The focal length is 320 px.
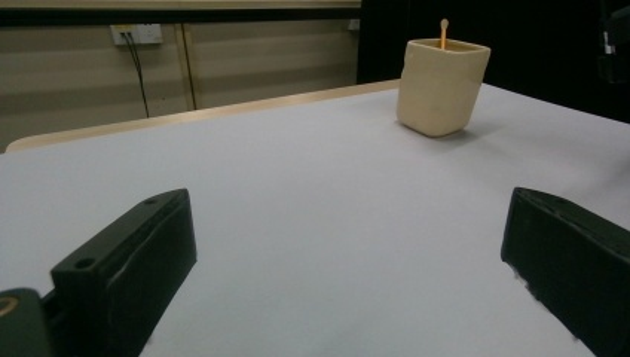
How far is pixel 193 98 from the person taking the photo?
148.6 cm

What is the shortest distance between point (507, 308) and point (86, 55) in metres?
1.465

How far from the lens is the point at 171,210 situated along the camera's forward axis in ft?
0.250

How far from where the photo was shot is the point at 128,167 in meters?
0.329

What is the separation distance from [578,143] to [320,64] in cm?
151.2

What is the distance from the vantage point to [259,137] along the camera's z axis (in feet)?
1.321

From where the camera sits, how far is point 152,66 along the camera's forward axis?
1320 millimetres

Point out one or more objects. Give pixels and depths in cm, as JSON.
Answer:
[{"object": "cup", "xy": [443, 88], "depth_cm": 38.6}]

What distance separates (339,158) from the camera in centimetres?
36.8

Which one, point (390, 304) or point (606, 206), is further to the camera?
point (606, 206)

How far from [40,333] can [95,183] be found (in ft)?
1.014

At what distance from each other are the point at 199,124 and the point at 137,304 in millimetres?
396

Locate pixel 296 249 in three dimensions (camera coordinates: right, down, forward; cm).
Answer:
(-1.4, 5.3, 24.3)

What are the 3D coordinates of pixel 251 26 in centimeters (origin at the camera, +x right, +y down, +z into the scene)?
(-29.0, -70.5, 148.4)

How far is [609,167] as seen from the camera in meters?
0.378

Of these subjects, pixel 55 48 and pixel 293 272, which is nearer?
pixel 293 272

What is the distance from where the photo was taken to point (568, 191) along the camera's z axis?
1.084ft

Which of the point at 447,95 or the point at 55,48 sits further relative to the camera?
the point at 55,48
